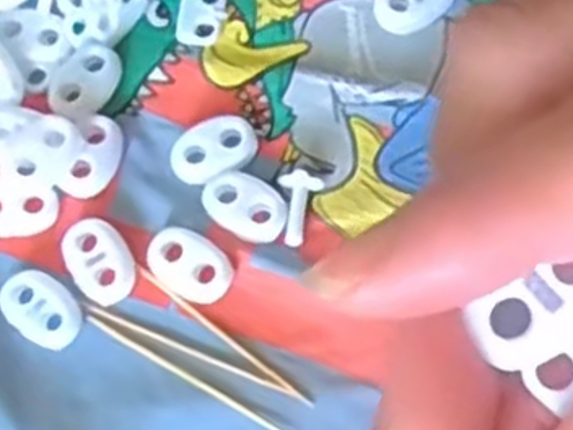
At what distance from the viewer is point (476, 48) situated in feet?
0.44

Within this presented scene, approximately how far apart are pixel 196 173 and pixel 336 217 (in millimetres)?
37

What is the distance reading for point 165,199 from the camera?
0.897 ft

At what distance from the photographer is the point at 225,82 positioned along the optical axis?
0.933 feet

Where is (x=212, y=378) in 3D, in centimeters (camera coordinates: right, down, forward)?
(-1.8, 4.0, 25.8)

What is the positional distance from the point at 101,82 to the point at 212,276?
0.06 metres

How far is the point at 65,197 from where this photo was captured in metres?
0.27

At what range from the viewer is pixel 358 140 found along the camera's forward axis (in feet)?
0.91

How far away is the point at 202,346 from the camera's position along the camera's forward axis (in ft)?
0.86

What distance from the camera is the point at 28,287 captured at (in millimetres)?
265

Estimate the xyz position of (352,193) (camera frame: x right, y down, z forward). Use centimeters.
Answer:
(1.7, -0.5, 27.2)

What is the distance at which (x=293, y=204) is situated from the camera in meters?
0.27

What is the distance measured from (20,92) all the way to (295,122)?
0.236ft

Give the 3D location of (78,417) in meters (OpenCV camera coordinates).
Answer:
(-0.050, 0.049, 0.256)

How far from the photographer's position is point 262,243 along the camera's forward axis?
266mm

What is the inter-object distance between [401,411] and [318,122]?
0.16m

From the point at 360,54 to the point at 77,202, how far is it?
0.08 meters
